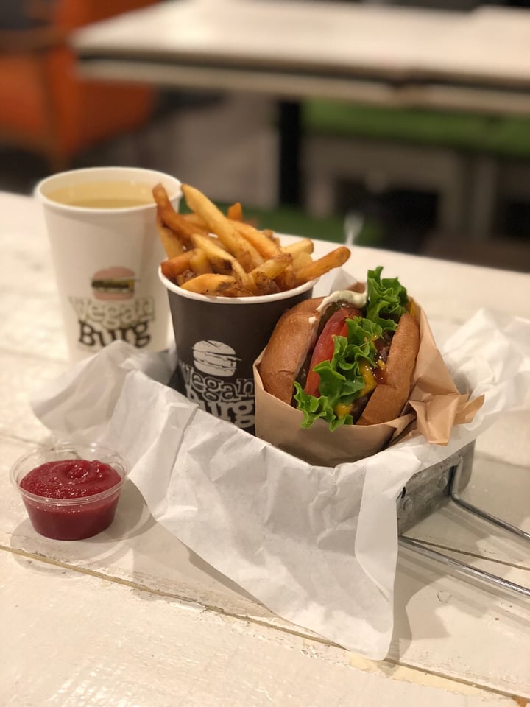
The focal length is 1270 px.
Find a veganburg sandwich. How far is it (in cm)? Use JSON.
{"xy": [346, 355], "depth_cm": 71.3}
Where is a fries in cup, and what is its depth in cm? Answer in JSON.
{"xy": [232, 250], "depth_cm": 78.6}
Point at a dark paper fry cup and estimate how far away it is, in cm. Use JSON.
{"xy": [223, 346], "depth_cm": 77.4}
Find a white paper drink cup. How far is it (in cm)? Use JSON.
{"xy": [108, 260], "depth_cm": 85.2}
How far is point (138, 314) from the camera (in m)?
0.87
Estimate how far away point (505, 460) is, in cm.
82.0
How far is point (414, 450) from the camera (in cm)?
71.0
